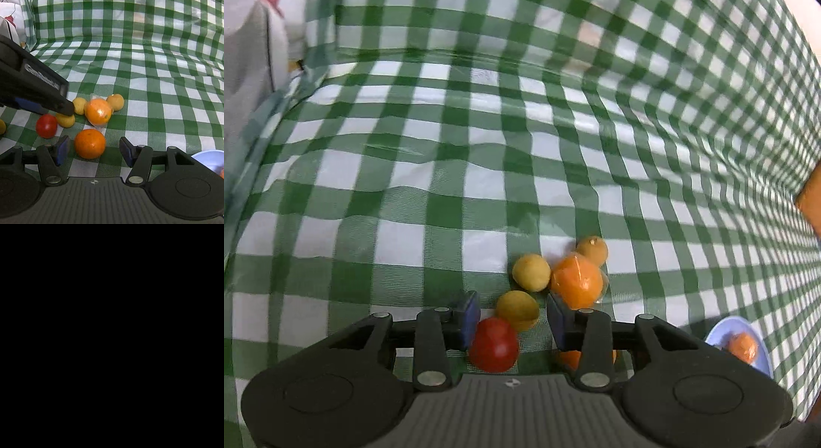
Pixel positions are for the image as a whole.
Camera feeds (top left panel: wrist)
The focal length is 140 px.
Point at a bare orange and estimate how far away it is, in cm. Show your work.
Position in the image: (90, 143)
Endpoints: (73, 143), (106, 143)
Apparent size = 106 - 73 = 33 px
Physical size ≈ 3.8 cm
Distance from the camera = focal length · physical size / apparent size = 140 · 3.8 / 33 = 16.1 cm
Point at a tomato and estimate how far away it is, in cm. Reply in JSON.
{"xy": [46, 126], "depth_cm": 17.6}
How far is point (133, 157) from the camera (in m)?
0.09
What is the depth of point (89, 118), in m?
0.20
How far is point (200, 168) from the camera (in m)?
0.05
